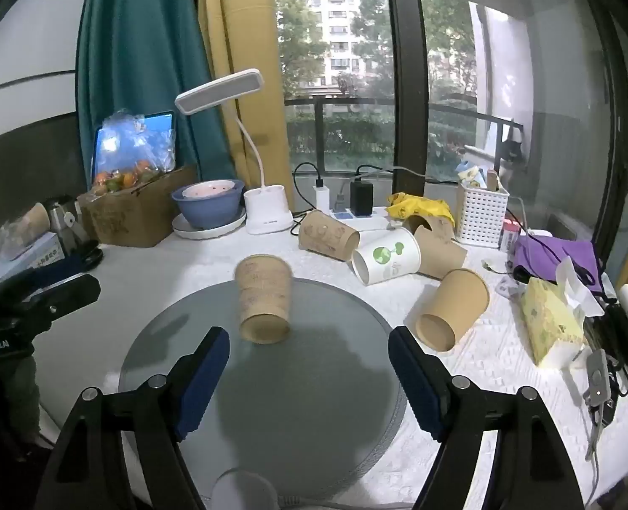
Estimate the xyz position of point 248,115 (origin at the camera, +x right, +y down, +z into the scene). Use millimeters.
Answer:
(-134, -292, 473)

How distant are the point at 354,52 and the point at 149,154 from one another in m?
0.555

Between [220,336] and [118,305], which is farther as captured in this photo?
[118,305]

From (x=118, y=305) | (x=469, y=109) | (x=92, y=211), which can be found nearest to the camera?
(x=118, y=305)

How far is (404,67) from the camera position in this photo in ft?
1.452

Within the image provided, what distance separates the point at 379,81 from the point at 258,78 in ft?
1.140

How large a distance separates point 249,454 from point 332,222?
1.126ft

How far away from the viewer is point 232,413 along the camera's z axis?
0.193 metres

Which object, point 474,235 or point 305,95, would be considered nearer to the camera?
point 474,235

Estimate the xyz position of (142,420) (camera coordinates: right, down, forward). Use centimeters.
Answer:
(-4.5, 4.4, 4.7)

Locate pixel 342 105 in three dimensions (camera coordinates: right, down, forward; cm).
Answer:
(7.2, -37.5, 57.1)

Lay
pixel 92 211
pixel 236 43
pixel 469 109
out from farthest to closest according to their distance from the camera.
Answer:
pixel 469 109 → pixel 92 211 → pixel 236 43

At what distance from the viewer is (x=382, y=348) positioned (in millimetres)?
258

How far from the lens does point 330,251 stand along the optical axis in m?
0.416

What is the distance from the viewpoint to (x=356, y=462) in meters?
0.152

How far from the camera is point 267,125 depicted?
0.487 meters

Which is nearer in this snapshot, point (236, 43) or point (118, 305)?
point (118, 305)

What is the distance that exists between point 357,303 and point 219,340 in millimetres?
248

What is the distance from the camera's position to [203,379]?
7.8 cm

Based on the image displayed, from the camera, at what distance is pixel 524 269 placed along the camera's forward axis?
32.5 centimetres

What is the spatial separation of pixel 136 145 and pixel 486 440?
0.805m

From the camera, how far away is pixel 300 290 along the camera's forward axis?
0.354 meters

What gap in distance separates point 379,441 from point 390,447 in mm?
11
